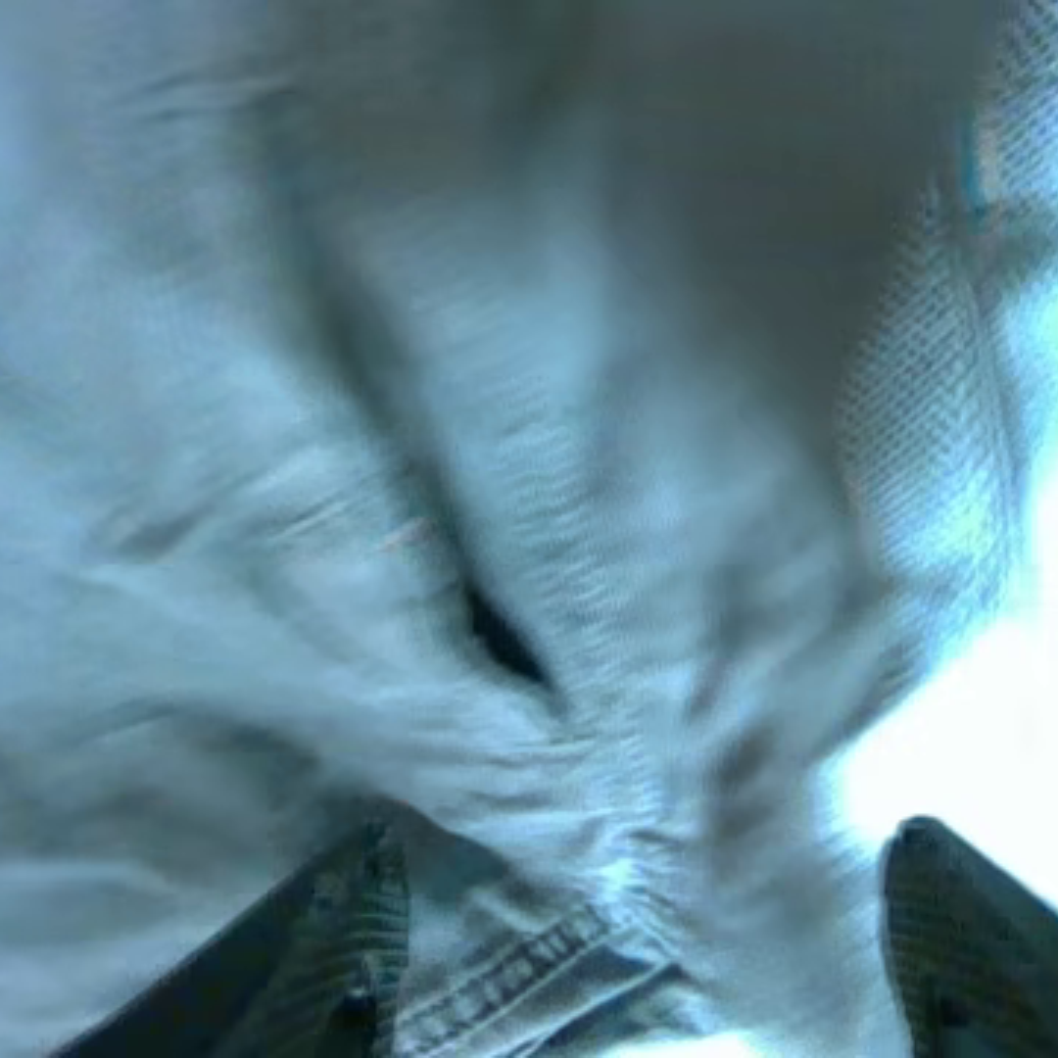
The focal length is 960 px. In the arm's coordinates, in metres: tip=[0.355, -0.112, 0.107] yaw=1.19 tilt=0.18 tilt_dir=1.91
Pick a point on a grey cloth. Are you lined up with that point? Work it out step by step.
Grey cloth: at (268, 318)
Where the gripper would land: (575, 505)
Error right in the picture ≈ -0.059 m
Error up in the picture ≈ 0.040 m
Picture right, in the arm's axes = (cos(yaw), sin(yaw)) = (cos(1.19), sin(1.19)) = (0.372, 0.928)
Picture up, in the arm's axes = (-sin(yaw), cos(yaw)) = (-0.928, 0.372)
Move = error right × picture right + error up × picture up = -0.059 × (0.372, 0.928) + 0.040 × (-0.928, 0.372) = (-0.059, -0.040) m
Target = tip + move = (0.355, -0.112) + (-0.059, -0.040) = (0.296, -0.152) m
Length of the move = √((-0.059)² + (-0.040)²) = 0.071 m
Lined up (within 0.02 m)? 0.071 ≥ 0.02, so no
